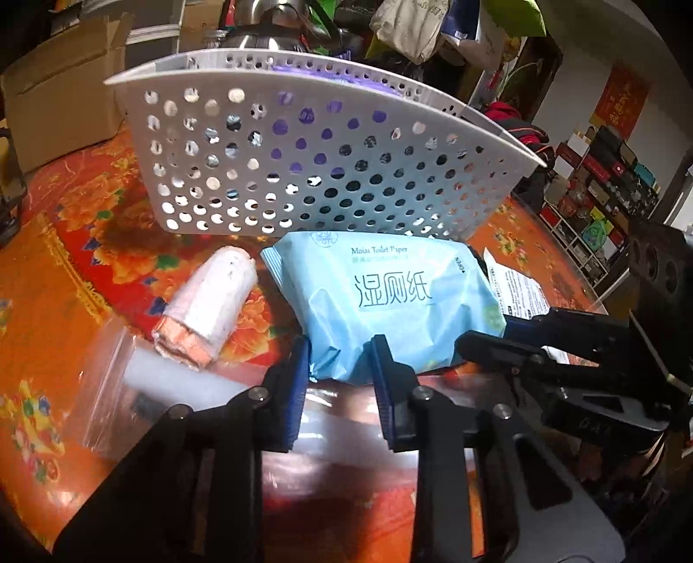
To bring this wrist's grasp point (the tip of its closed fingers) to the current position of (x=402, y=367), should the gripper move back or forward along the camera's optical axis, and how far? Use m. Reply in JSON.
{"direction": "back", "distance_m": 0.036}

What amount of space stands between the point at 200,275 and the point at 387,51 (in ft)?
3.709

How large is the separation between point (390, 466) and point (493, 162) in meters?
0.188

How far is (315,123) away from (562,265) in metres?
0.436

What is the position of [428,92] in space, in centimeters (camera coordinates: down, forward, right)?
(-22.7, 26.1, 11.0)

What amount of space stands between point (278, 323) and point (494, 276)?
173 mm

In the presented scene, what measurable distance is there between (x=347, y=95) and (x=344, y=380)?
0.134 meters

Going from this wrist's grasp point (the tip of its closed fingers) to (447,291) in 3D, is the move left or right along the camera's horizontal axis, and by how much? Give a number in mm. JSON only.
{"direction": "right", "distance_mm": 63}

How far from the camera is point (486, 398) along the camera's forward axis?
0.489 ft

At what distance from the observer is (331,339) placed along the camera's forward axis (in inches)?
4.74

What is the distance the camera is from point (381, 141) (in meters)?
0.123

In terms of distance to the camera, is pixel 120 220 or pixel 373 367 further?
pixel 120 220

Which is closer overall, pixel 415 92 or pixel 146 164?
pixel 146 164

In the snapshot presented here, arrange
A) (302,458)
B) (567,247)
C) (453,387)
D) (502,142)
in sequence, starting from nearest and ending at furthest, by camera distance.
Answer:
(302,458) < (502,142) < (453,387) < (567,247)

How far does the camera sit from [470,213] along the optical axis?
0.182 meters

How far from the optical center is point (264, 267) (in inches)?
6.91

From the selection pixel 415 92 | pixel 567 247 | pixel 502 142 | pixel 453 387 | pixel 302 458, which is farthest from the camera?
pixel 567 247

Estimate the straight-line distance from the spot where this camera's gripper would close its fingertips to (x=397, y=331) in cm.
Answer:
3.1

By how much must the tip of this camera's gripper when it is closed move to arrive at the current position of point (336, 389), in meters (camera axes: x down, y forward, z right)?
(0.025, 0.000, -0.001)

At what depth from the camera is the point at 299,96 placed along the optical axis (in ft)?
0.320

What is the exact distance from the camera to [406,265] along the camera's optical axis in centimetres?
15.0

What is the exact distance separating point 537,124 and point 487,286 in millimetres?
3326

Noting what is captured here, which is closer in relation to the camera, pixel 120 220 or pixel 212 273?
pixel 212 273

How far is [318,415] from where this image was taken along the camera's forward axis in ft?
0.378

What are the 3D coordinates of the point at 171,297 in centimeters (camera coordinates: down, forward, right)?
(1.4, 14.4, -10.5)

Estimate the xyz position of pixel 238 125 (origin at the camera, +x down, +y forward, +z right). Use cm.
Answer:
(-7.1, 10.6, -4.8)

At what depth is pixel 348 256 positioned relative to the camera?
5.82 inches
